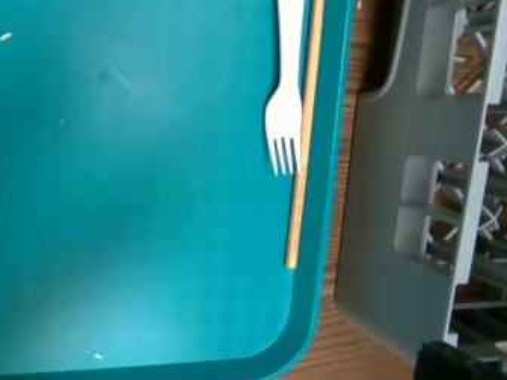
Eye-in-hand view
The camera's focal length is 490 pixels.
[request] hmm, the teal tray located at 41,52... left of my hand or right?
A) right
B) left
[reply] B) left
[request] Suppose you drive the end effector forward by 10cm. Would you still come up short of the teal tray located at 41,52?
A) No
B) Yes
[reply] B) Yes
